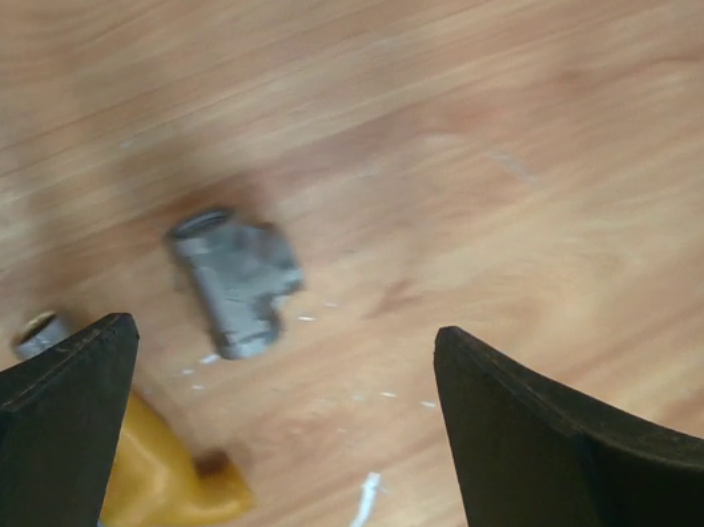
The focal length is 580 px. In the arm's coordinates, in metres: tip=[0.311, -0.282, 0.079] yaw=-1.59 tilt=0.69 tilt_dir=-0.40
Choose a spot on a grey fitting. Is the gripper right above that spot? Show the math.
Grey fitting: pixel (236, 258)
Going straight down, the gripper lands at: (251, 295)
Gap right in the picture ≈ -0.005 m
Gap up in the picture ≈ 0.012 m
Picture right, in the arm's axes = (cos(yaw), sin(yaw)) = (cos(-1.59), sin(-1.59)) = (-0.019, -1.000)
Picture up, in the arm's axes = (-sin(yaw), cos(yaw)) = (1.000, -0.019)
Move = gap right × picture right + gap up × picture up = -0.005 × (-0.019, -1.000) + 0.012 × (1.000, -0.019) = (0.012, 0.005) m
Target = tip + move = (0.311, -0.282) + (0.012, 0.005) = (0.323, -0.277) m
Length of the move = √(0.012² + 0.005²) = 0.013 m
Lined up (within 0.02 m)? 0.013 < 0.02, so yes
